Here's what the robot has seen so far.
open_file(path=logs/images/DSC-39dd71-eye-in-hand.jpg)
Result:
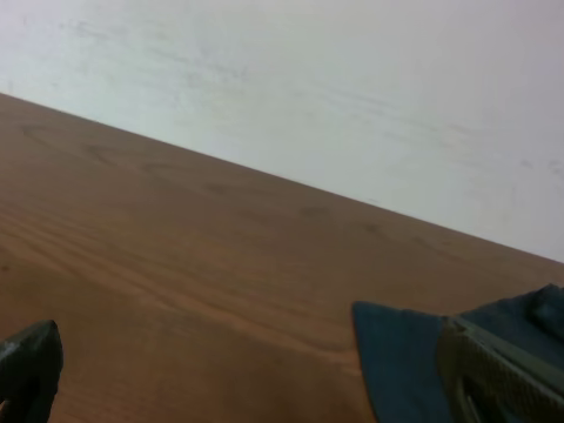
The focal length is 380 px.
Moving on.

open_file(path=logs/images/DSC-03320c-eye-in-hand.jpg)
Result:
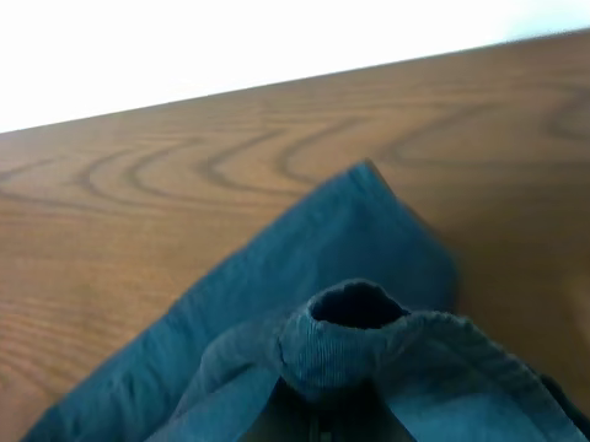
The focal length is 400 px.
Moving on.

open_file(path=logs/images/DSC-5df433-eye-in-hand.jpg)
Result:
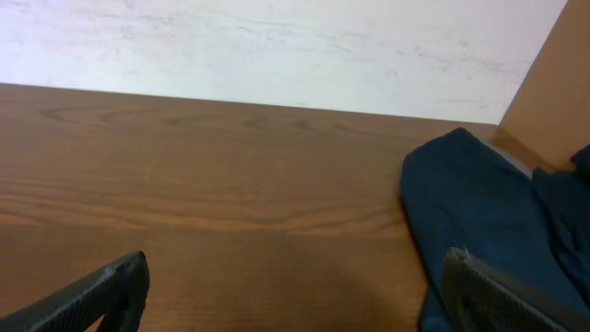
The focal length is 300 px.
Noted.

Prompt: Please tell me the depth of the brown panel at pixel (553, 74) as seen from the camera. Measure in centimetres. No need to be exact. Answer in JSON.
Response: {"result_cm": 56}

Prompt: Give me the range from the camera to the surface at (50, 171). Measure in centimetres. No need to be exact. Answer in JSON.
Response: {"result_cm": 37}

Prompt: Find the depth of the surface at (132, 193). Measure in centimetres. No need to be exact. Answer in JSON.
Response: {"result_cm": 35}

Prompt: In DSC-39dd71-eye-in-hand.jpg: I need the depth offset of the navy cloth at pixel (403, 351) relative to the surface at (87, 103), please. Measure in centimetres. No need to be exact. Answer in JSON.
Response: {"result_cm": -25}

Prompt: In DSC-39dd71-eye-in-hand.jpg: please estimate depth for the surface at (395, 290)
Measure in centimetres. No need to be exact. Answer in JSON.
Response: {"result_cm": 44}

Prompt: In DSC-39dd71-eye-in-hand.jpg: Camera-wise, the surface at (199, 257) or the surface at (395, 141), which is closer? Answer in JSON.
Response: {"result": "surface at (199, 257)"}

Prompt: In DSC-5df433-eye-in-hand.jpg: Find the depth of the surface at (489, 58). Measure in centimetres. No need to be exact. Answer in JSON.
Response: {"result_cm": 59}

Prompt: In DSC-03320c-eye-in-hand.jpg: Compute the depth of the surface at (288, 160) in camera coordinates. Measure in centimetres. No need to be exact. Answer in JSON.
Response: {"result_cm": 40}

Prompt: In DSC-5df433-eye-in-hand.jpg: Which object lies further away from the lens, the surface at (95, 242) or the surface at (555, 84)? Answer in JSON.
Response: {"result": "surface at (555, 84)"}

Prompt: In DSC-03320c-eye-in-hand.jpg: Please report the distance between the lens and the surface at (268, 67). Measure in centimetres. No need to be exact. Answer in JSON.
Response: {"result_cm": 42}

